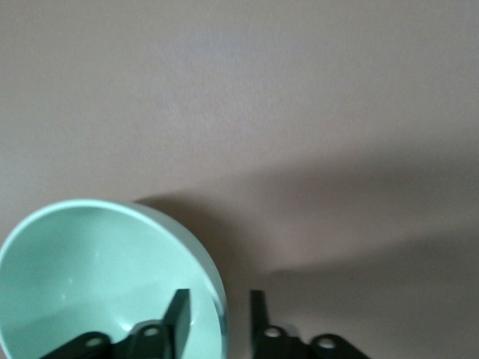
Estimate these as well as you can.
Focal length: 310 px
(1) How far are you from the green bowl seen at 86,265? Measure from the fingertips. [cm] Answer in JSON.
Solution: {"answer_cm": 9.9}
